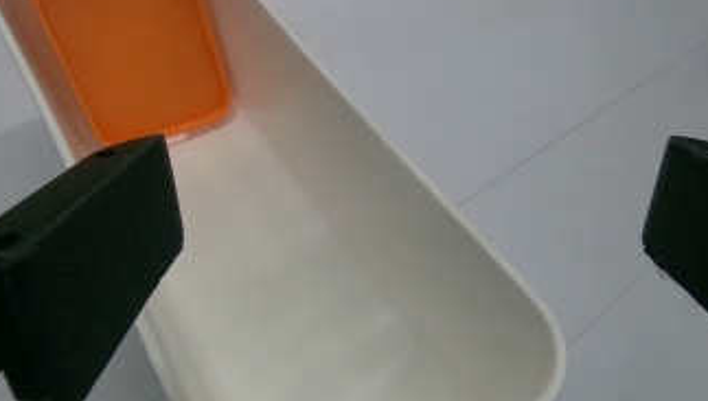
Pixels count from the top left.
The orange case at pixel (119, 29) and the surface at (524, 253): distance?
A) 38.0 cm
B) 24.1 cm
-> B) 24.1 cm
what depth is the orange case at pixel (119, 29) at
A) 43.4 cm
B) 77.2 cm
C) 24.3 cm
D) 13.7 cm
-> C) 24.3 cm
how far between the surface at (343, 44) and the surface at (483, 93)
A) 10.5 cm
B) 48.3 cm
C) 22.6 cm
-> A) 10.5 cm
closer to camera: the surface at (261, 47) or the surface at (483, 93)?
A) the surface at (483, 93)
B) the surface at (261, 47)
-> B) the surface at (261, 47)
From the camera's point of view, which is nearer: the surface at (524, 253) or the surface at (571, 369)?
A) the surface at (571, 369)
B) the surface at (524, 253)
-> A) the surface at (571, 369)
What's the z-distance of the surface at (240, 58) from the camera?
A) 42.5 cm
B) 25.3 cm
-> B) 25.3 cm
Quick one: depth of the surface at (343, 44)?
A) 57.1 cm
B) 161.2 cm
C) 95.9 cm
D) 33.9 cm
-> D) 33.9 cm
